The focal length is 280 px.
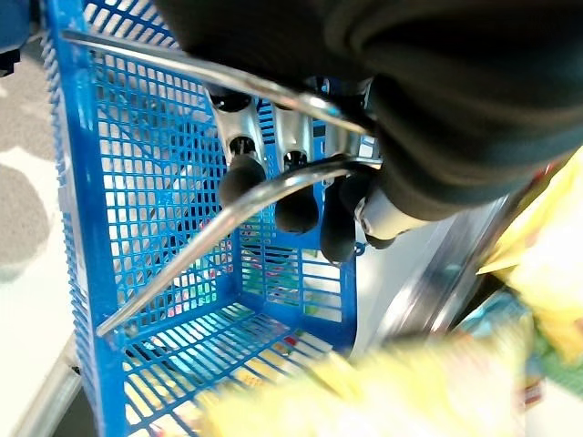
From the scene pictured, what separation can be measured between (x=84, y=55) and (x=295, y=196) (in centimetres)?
17.2

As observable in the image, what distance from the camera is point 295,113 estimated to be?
12.1 cm

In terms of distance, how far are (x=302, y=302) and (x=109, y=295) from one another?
22.4cm

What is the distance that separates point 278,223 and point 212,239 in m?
0.04

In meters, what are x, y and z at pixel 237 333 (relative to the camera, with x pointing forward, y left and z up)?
(0.343, 0.073, -0.119)

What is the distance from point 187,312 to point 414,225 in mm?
342

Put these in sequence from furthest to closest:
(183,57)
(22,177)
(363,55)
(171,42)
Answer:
(22,177), (171,42), (183,57), (363,55)

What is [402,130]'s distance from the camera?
6.1cm

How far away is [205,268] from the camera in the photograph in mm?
386

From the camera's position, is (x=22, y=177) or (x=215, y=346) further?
(x=22, y=177)

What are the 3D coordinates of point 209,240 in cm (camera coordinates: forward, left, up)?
(9.3, 2.9, -0.2)

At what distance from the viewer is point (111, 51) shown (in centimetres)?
11.4

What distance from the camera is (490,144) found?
52mm

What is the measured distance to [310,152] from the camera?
0.13 metres

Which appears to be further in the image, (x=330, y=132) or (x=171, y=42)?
(x=171, y=42)

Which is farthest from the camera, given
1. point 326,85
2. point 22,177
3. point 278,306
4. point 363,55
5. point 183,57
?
point 22,177

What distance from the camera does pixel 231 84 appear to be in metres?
0.08

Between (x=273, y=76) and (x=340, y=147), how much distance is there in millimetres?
55

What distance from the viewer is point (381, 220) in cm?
10.0

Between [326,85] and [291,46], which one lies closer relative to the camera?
[291,46]

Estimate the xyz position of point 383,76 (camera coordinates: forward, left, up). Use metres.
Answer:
(0.058, -0.017, 0.032)

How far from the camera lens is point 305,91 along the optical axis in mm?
81

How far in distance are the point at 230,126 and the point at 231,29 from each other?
62mm
